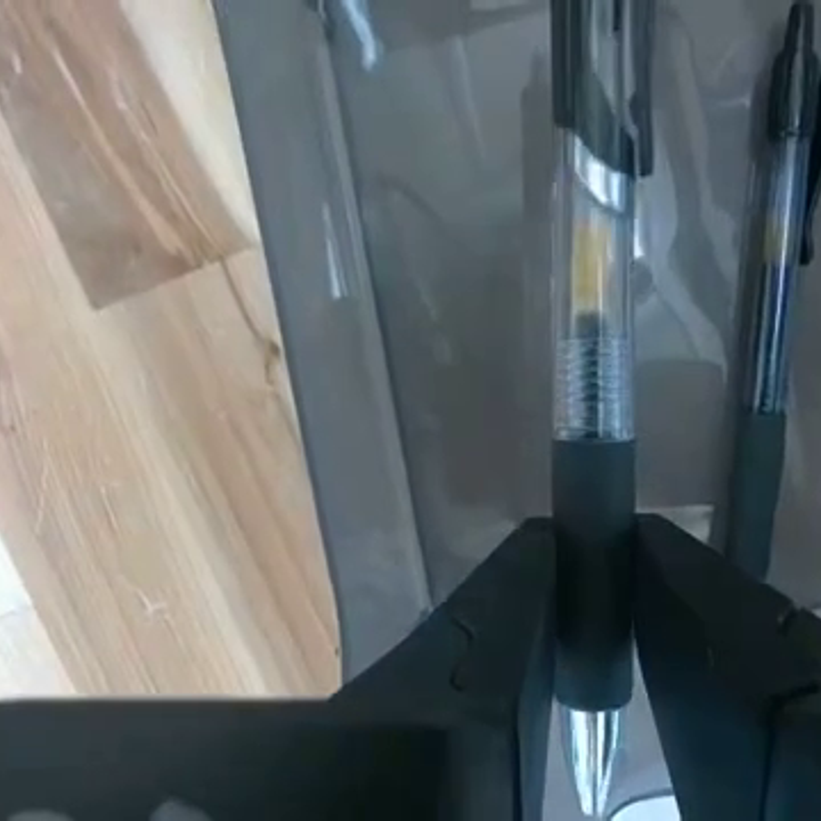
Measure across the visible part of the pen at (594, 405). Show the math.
Actual size: about 1.1 cm
Opposite edges: (553, 405), (632, 405)
Size in pixels = 632 - 553 = 79 px
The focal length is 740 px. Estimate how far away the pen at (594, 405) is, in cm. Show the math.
Depth = focal length * actual size / size in pixels = 740 * 1.1 / 79 = 10.3 cm
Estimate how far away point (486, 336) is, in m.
0.18
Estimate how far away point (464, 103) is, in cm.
16.9
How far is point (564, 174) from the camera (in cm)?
9.6
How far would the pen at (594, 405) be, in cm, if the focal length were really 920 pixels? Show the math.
Depth = focal length * actual size / size in pixels = 920 * 1.1 / 79 = 12.8 cm
